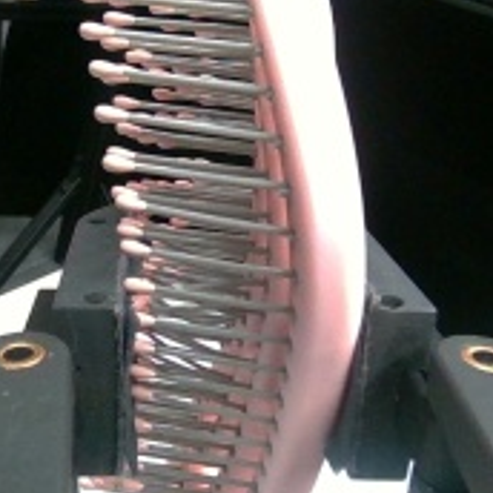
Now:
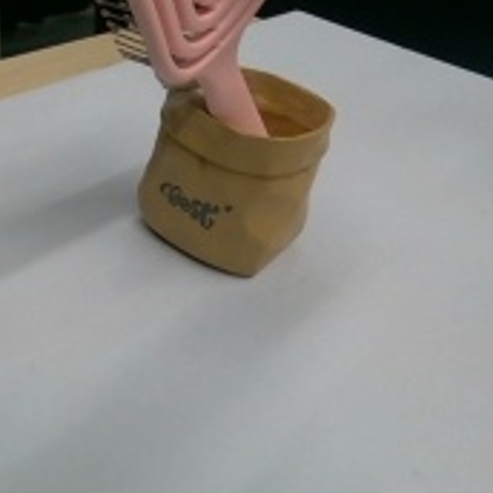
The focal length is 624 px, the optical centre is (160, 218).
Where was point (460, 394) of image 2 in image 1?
out of view
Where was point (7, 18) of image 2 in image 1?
out of view
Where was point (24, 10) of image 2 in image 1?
out of view
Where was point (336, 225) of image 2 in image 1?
out of view
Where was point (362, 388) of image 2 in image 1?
out of view
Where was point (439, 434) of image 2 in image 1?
out of view
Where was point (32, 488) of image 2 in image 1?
out of view
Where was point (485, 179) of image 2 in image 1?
out of view
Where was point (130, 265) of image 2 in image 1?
out of view
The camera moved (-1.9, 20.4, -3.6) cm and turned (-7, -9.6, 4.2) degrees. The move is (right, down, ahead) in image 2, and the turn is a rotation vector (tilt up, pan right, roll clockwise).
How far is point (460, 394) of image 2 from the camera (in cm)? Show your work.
Same point in image 1: out of view, so can't triangulate
Depth by eye ≈ 25.9 cm
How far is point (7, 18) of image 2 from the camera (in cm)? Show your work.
Same point in image 1: out of view, so can't triangulate
Depth by eye ≈ 226.8 cm
